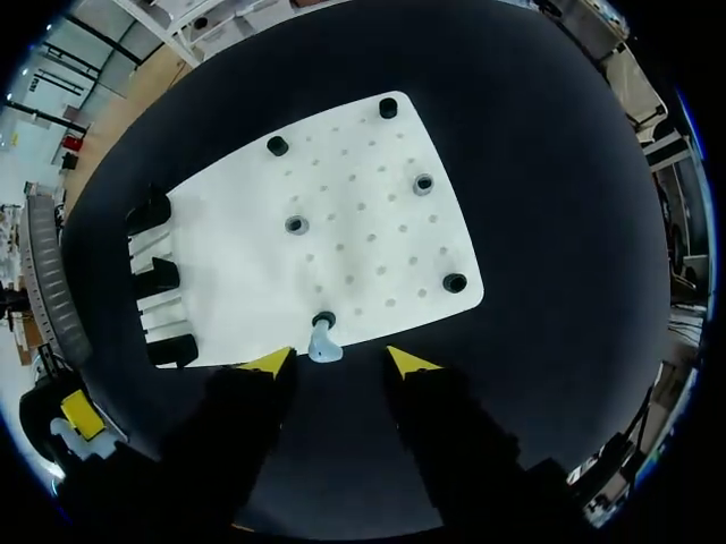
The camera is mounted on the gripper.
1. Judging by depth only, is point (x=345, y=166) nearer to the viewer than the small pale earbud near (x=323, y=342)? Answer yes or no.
No.
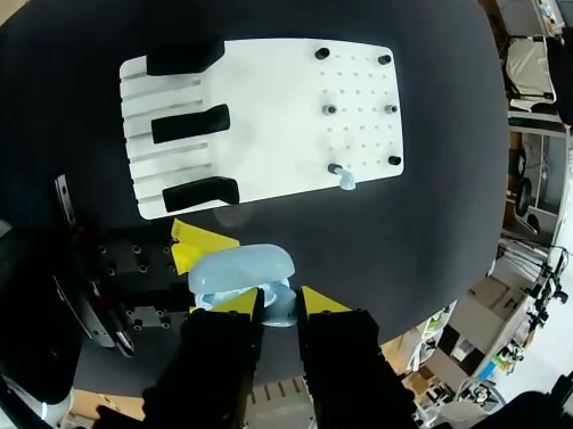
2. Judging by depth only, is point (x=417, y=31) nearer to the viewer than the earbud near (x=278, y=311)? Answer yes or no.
No.
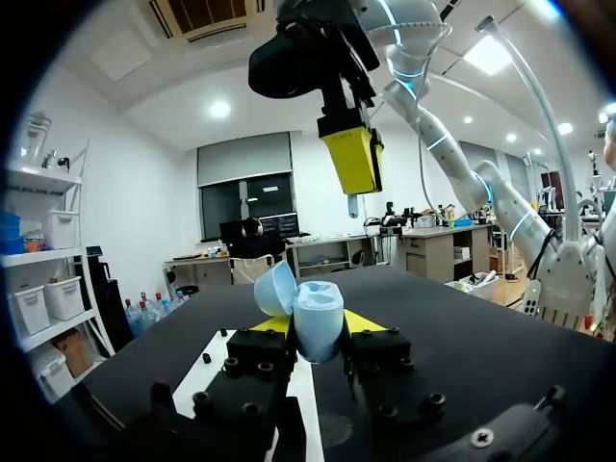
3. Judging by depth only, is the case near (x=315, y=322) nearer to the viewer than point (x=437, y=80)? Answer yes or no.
Yes.
